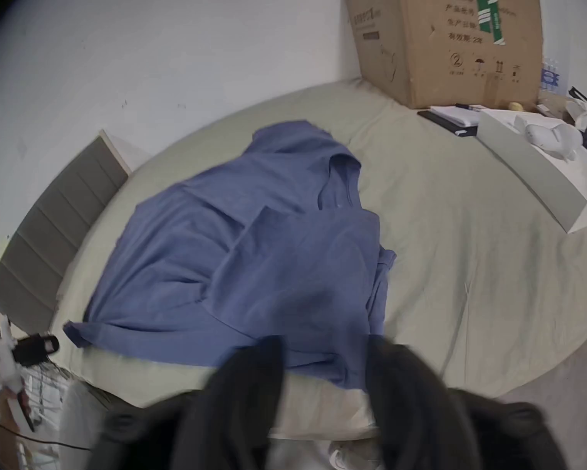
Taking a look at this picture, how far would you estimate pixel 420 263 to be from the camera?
198mm

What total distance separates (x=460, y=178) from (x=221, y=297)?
35.8 centimetres

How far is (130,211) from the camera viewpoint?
62.1 centimetres

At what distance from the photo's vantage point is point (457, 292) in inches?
6.45

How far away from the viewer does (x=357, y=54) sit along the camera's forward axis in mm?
788

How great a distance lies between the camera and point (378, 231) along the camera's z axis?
0.738 ft

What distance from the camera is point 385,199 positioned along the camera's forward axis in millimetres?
273

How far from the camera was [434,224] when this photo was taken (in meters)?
0.222

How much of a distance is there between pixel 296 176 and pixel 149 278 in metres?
0.294

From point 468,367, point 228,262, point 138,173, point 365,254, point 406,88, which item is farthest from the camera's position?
point 138,173

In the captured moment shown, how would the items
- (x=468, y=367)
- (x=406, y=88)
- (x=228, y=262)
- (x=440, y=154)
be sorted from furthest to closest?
(x=406, y=88), (x=440, y=154), (x=228, y=262), (x=468, y=367)

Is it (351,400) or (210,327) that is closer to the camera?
(351,400)

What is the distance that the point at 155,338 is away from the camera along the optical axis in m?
0.229

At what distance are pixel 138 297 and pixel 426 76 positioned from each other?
0.773 metres

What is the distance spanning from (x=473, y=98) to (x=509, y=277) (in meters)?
0.575

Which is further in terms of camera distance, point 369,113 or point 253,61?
point 253,61

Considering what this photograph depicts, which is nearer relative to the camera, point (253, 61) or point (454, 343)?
point (454, 343)

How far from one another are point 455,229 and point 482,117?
29.0 centimetres

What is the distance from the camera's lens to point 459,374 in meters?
0.119

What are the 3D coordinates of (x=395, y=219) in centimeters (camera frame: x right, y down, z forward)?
(12.3, -2.0, 24.7)

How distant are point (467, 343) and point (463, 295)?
0.158 feet

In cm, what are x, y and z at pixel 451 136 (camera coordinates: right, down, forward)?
(30.7, -20.4, 33.1)

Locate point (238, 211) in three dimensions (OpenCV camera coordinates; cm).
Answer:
(-8.5, -3.7, 33.3)
